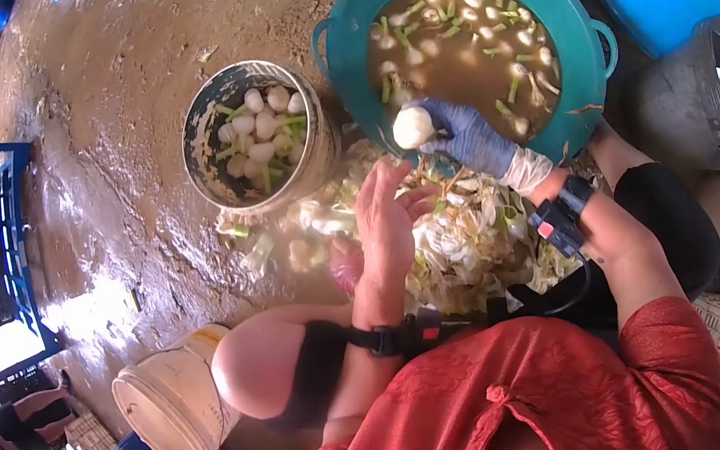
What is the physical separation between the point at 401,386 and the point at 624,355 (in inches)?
8.35

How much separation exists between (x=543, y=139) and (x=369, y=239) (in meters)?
0.431

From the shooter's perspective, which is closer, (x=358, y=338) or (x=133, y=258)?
(x=358, y=338)

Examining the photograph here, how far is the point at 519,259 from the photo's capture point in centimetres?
49.3

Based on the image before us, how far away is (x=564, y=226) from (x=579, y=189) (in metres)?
0.050

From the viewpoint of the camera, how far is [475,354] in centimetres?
26.7

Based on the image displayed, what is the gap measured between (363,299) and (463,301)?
0.310 metres

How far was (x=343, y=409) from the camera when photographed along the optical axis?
0.314 m

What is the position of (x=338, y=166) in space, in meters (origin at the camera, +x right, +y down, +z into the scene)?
(-0.045, -0.125, 0.660)

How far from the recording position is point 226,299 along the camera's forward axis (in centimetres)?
76.7

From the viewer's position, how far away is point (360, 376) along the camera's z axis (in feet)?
1.045

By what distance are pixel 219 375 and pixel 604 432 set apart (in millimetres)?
363

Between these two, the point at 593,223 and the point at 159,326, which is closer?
the point at 593,223

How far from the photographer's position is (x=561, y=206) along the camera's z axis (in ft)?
0.982

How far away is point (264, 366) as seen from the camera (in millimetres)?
305

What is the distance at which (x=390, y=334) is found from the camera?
12.82 inches

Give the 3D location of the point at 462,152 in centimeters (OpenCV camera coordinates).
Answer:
(11.7, -8.3, 33.8)

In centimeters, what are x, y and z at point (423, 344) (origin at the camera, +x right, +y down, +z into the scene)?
(7.2, 13.8, 33.8)

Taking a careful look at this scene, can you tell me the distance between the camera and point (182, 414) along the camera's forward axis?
462mm

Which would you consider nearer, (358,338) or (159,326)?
(358,338)

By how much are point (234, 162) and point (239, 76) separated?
172mm
